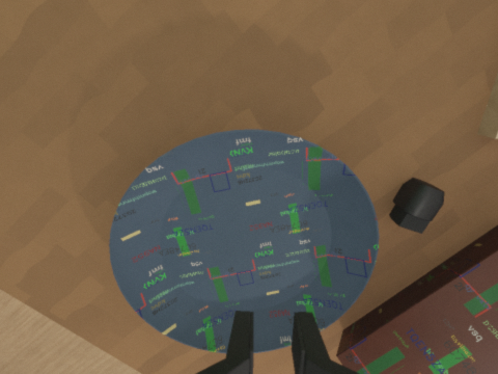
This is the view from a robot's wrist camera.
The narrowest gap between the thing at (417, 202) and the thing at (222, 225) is 1.2 cm.
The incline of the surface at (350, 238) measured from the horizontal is 34°.
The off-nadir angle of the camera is 23°.
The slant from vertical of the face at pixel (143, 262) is 56°.
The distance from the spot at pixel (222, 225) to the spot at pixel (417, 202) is 10.9 cm.
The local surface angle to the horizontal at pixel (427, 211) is 1°.
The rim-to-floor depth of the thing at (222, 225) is 1.5 cm.
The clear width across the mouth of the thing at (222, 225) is 14.8 cm.
